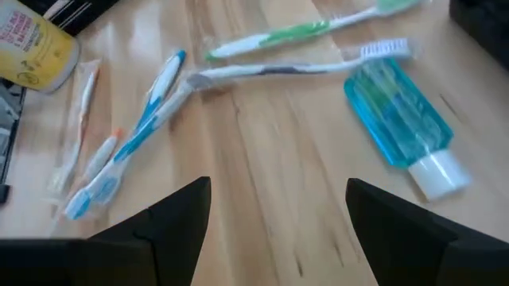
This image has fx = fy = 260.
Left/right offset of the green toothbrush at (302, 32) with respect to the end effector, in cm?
3.1cm to the right
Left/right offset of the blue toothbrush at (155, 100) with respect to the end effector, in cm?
11.8cm to the left
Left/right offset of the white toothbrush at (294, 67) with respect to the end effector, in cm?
2.1cm to the right
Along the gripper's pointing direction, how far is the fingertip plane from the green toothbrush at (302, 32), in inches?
5.8in
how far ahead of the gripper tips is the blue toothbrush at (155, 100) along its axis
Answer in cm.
18.0cm
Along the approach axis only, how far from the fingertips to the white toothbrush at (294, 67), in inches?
4.7in
